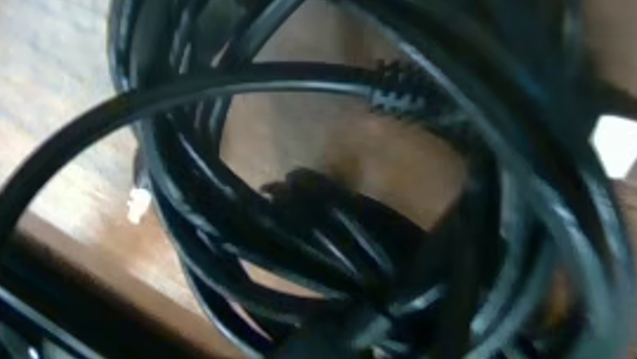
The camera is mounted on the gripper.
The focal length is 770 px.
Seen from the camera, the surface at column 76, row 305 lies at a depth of 287 millimeters.
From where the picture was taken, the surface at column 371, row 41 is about 167 millimeters away.
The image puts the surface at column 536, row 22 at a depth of 124 millimeters.
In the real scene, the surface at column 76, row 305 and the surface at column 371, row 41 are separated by 175 millimeters, point to point.
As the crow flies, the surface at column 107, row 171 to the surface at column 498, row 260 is 152 millimeters.
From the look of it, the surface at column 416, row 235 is 155 millimeters from the camera.
